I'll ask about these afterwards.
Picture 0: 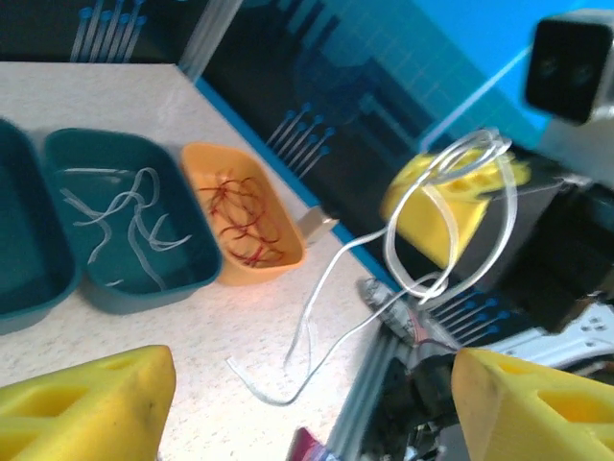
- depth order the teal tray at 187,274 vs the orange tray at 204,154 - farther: The orange tray.
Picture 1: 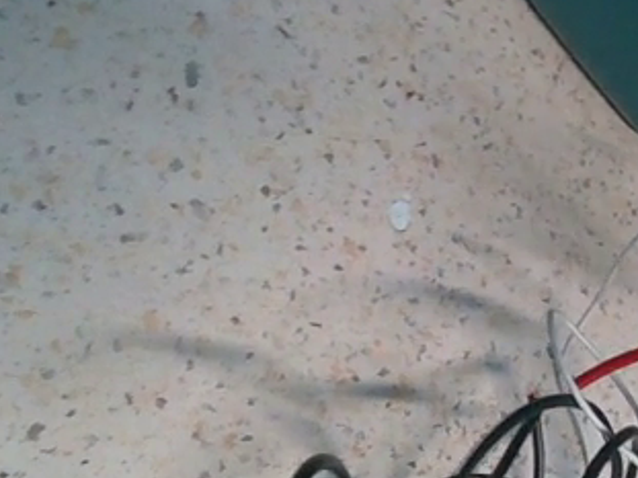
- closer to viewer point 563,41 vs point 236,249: Point 236,249.
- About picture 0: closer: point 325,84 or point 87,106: Point 87,106.
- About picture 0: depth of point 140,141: 52 centimetres.
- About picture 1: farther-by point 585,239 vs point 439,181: 4 centimetres.
